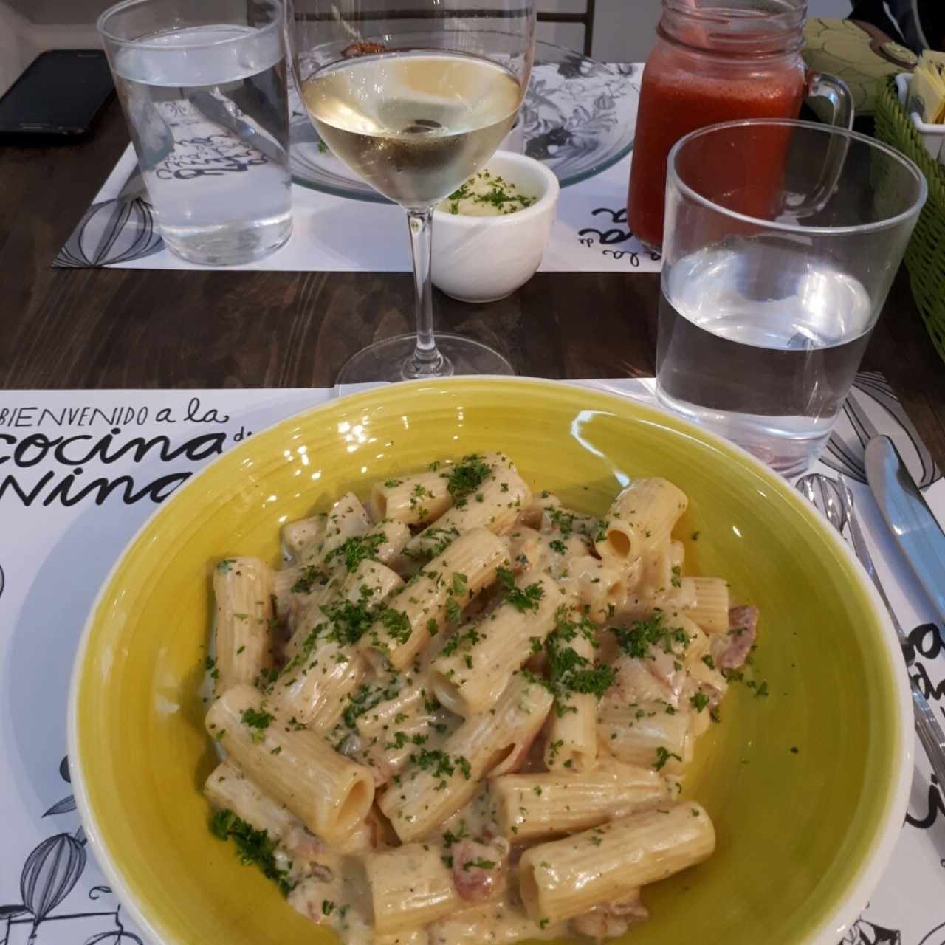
Camera-to-small white ceramic bowl at (495, 238) range? Answer: 52.6 centimeters
Let me check the distance from the small white ceramic bowl at (495, 238) to the surface at (533, 506). Answer: 13.1 centimeters
Compare the depth of the tall drinking glass at (776, 277) and the rigatoni pasta at (613, 860). Which is farther? Answer: the tall drinking glass
So how far is the bacon piece at (611, 918) from the tall drinking glass at (776, 277)? Answer: 24.1 centimeters
Is distance camera to the bacon piece at (611, 918) smaller than 15 centimeters? Write 1 for yes and 0 for no. Answer: 0
